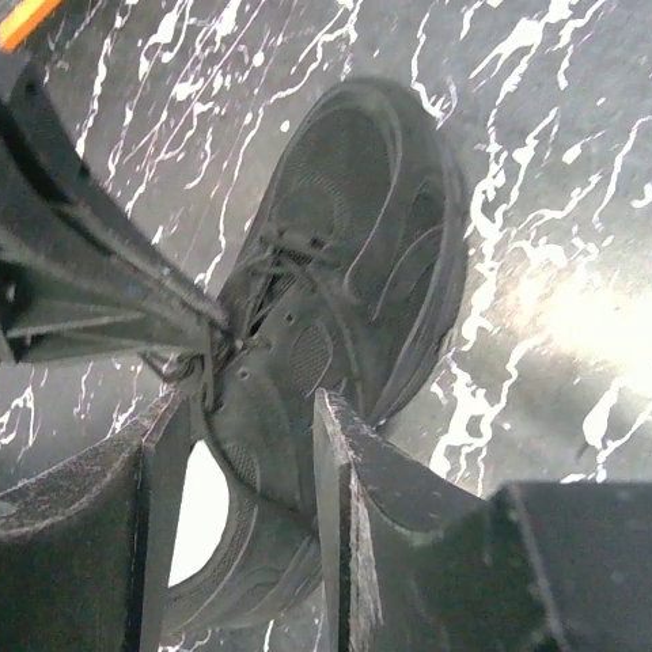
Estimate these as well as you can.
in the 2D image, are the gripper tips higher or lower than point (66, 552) Higher
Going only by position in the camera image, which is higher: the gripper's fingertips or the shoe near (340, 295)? The shoe near (340, 295)
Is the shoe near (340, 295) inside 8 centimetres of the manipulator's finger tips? No
